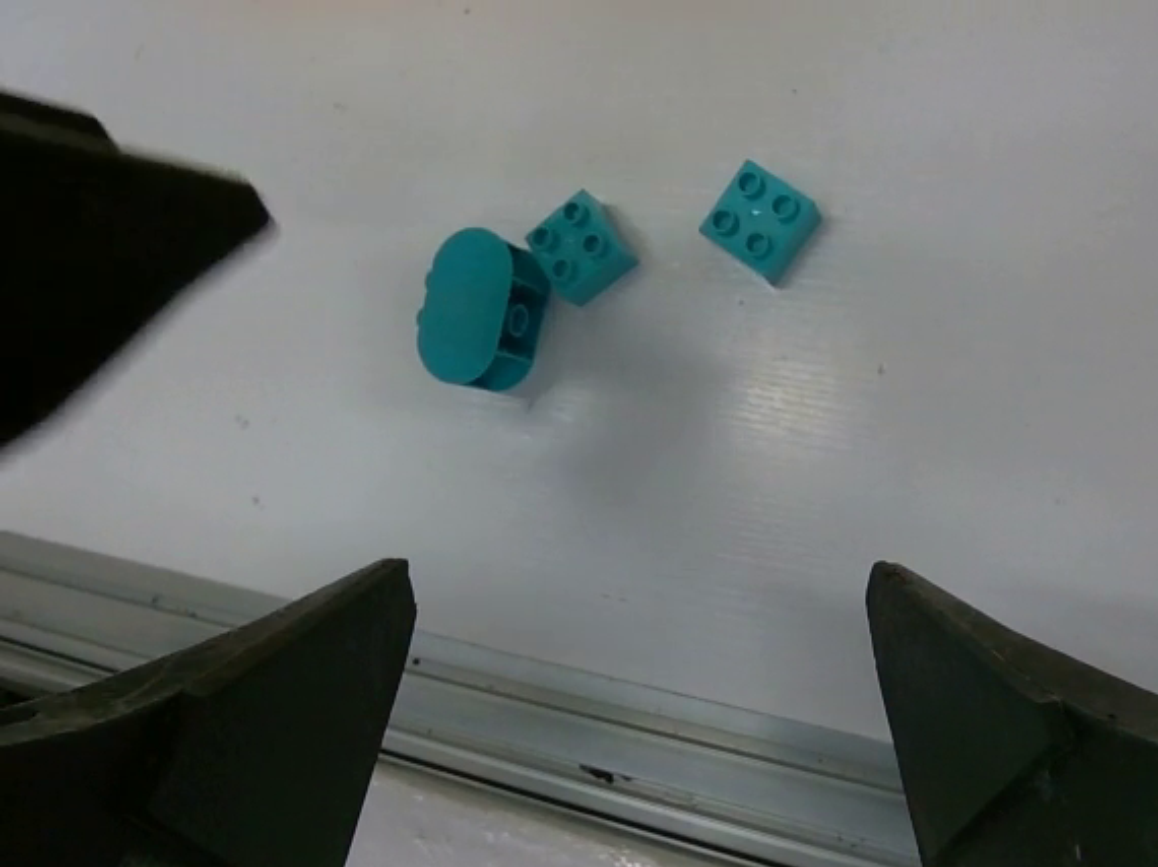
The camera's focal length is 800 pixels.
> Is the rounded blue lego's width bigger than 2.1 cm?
Yep
